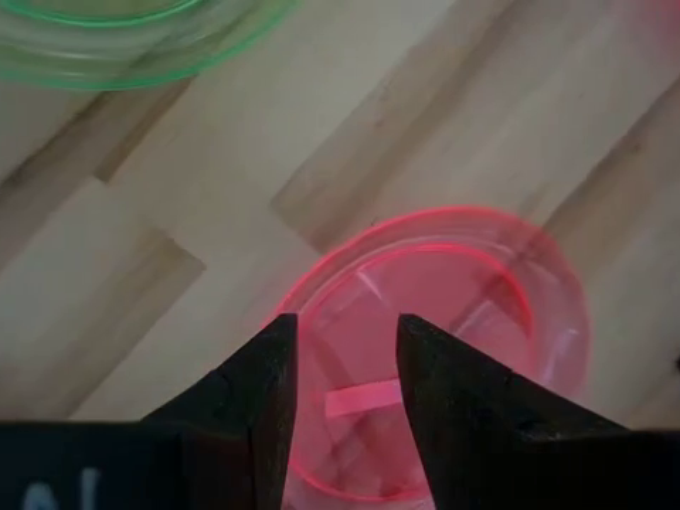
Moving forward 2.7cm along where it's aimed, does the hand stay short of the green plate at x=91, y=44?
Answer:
yes
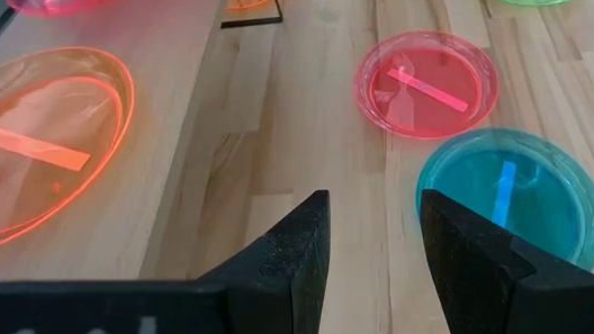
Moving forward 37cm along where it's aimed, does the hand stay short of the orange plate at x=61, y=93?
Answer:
no
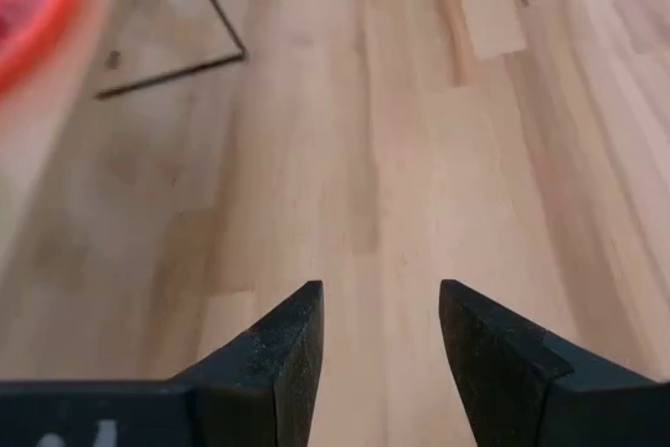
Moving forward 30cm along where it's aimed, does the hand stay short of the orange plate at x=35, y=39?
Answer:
no
